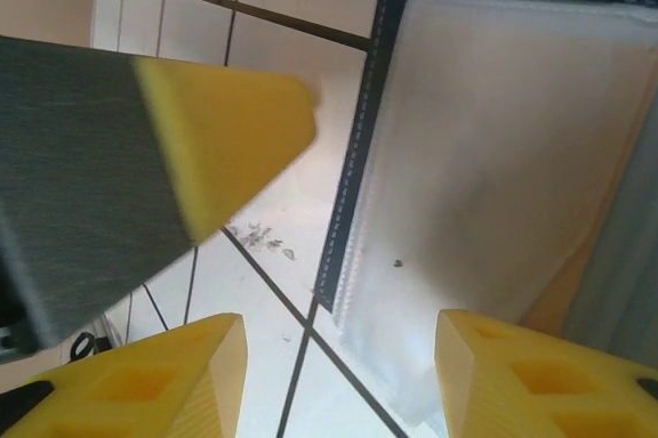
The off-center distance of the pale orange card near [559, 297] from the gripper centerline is 4.0 centimeters to the right.
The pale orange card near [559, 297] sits 8.3 centimeters from the camera.
